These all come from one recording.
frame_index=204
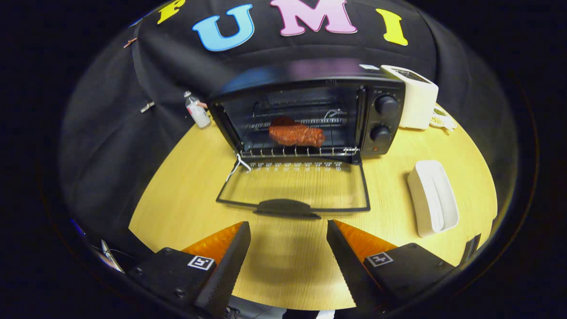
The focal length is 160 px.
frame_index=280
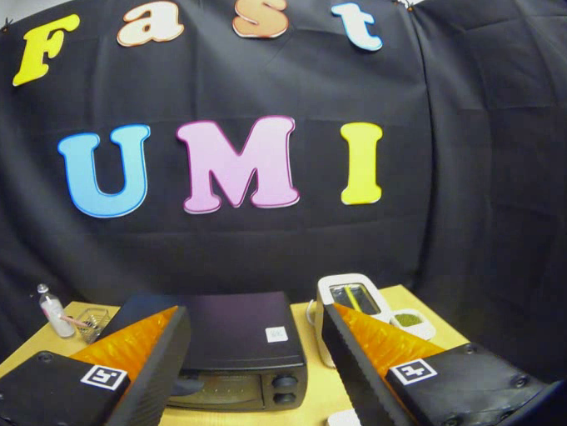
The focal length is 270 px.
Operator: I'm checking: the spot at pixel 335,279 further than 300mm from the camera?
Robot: Yes.
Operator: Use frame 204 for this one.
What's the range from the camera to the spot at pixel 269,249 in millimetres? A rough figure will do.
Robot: 216mm.
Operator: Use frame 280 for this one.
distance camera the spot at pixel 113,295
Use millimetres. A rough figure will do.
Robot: 774mm.
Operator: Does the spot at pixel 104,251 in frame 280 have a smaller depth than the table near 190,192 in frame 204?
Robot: No.
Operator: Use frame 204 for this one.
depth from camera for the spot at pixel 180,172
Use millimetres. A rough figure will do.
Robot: 425mm.
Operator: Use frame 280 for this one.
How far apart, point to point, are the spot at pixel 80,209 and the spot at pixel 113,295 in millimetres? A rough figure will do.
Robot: 362mm.
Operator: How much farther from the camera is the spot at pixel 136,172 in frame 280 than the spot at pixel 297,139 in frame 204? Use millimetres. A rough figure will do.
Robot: 463mm.
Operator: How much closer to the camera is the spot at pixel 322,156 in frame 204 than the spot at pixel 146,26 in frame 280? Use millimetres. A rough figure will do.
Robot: 351mm.
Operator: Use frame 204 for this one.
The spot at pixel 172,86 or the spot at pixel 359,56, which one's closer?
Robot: The spot at pixel 359,56.
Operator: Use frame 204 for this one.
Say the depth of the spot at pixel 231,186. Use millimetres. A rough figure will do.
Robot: 334mm.
